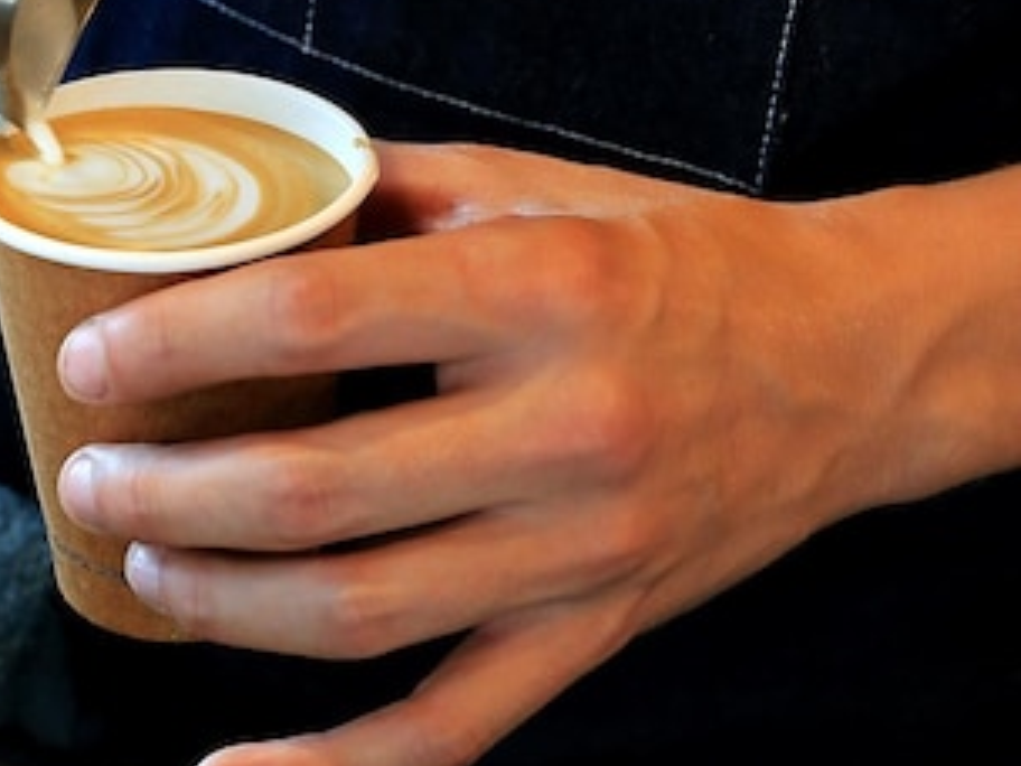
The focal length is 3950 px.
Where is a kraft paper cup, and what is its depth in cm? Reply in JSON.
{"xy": [119, 277], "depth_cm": 68.2}
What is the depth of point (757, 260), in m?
0.71
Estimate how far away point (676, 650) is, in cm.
82.7
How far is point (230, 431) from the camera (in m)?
0.70
